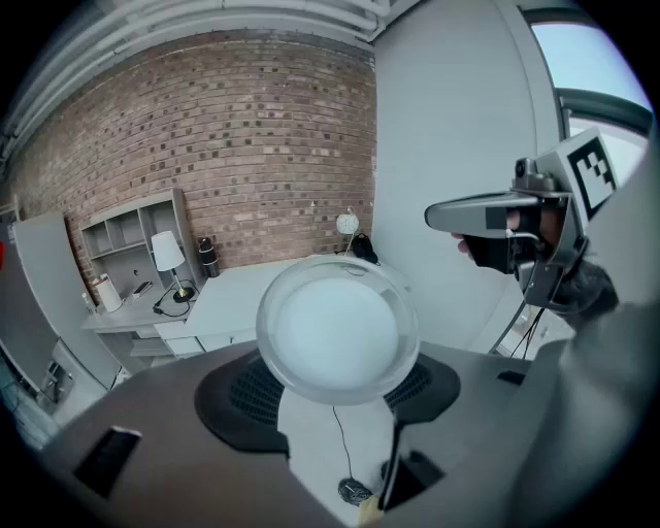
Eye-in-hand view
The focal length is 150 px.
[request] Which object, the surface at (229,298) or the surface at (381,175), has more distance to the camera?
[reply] The surface at (381,175)
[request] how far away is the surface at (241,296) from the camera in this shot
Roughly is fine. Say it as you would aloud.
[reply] Seventy-two centimetres
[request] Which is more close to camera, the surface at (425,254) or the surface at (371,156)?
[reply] The surface at (425,254)
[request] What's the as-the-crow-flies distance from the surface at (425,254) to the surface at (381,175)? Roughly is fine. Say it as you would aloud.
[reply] Seventy centimetres
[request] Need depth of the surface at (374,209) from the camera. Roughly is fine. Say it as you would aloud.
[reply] One hundred twenty-four centimetres
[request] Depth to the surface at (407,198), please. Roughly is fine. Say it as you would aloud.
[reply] Ninety centimetres
